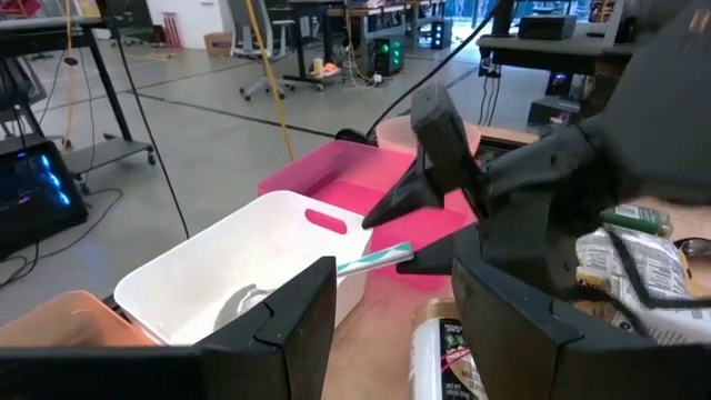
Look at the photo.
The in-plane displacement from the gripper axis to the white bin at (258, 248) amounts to 12 centimeters to the left and 12 centimeters down.
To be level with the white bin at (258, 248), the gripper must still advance 25 centimeters.
